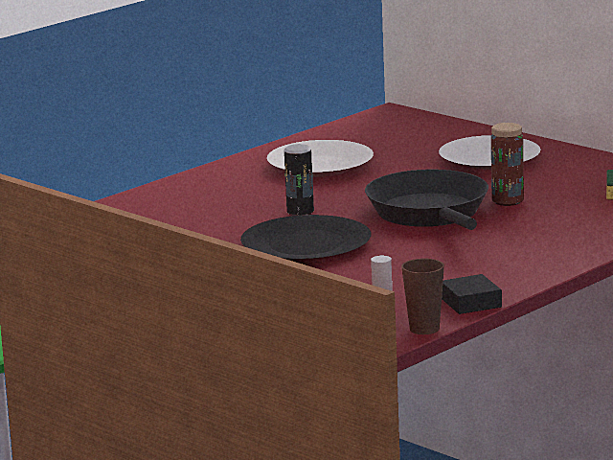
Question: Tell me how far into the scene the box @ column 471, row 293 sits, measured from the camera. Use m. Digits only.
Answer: 3.98

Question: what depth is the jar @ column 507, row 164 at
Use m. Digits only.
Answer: 4.47

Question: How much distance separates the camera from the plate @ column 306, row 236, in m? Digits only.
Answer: 4.38

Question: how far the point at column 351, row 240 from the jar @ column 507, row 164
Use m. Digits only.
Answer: 0.36

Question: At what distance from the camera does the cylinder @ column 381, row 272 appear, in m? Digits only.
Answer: 4.03

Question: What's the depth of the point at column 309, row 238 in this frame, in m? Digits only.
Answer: 4.37

